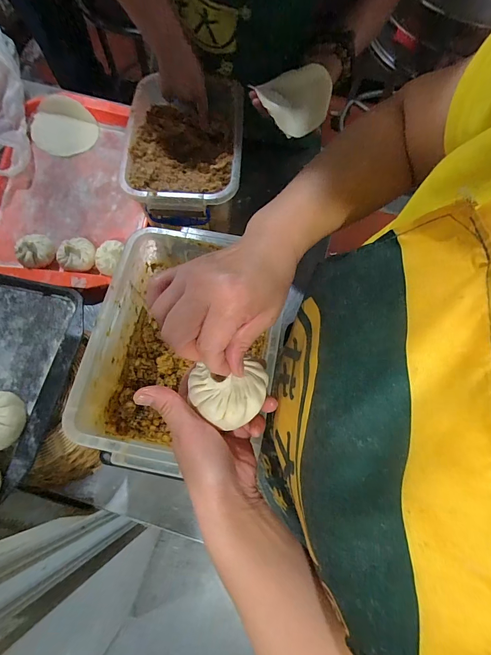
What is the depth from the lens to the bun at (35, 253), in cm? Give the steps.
Edge pixels: (14, 251), (56, 251)
True size across the line of sight ≈ 7.3 cm
Size in pixels = 56 - 14 = 42 px
Focal length ≈ 340 px
Distance from the camera = focal length · true size / size in pixels = 340 · 7.3 / 42 = 59.1 cm
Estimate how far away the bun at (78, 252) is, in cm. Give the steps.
Edge pixels: (56, 254), (95, 254)
True size across the line of sight ≈ 6.9 cm
Size in pixels = 95 - 56 = 39 px
Distance from the camera = focal length · true size / size in pixels = 340 · 6.9 / 39 = 60.2 cm
